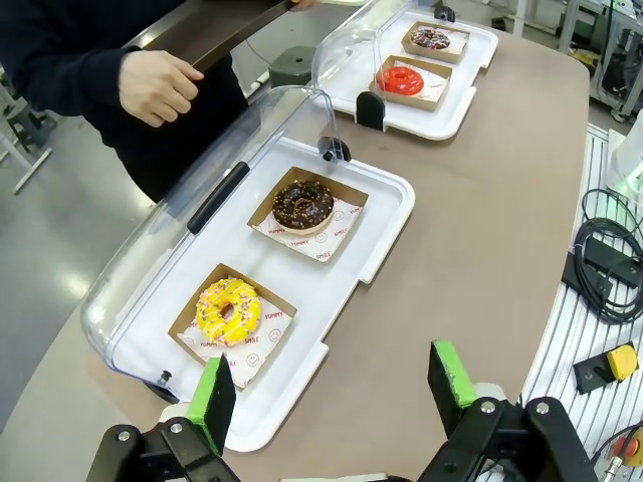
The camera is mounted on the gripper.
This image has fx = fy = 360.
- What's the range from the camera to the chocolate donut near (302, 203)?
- 54.1cm
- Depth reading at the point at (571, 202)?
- 51.6cm
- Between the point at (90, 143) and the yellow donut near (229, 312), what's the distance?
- 264.2cm
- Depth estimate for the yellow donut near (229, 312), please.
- 49.2cm
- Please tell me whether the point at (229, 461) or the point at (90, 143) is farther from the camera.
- the point at (90, 143)
